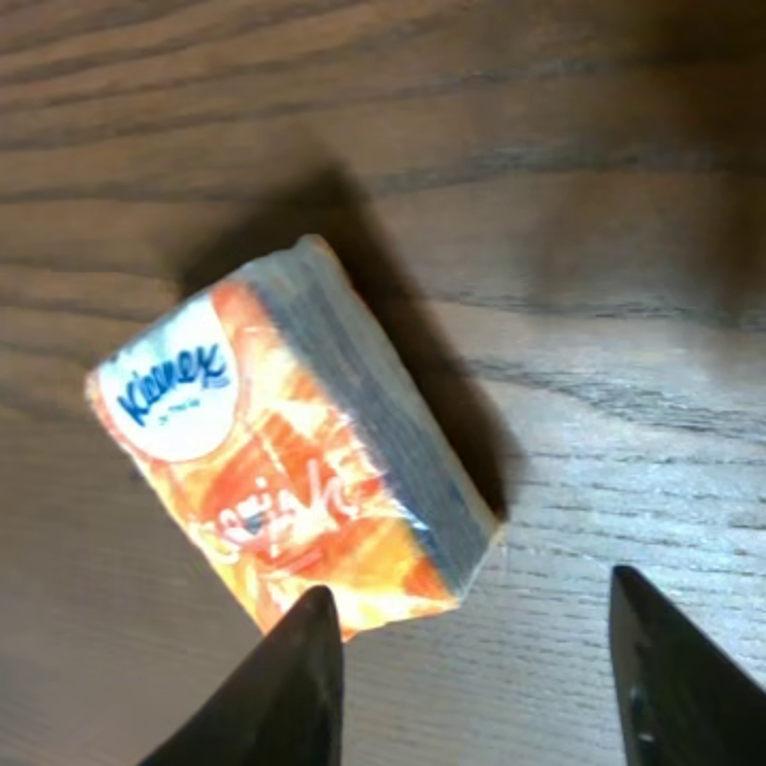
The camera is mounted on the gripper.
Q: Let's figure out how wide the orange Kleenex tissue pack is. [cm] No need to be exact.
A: approx. 5 cm
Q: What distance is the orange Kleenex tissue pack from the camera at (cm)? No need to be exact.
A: approx. 12 cm
